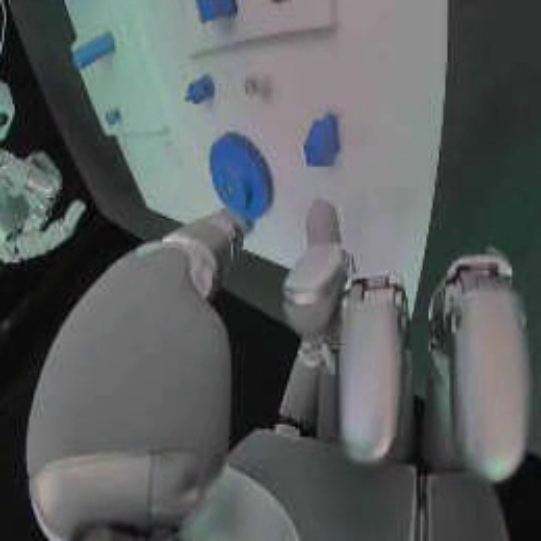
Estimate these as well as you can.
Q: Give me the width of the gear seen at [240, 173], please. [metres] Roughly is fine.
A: Around 0.06 m, I'd say.
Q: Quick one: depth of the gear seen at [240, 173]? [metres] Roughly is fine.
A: Close to 0.20 m.
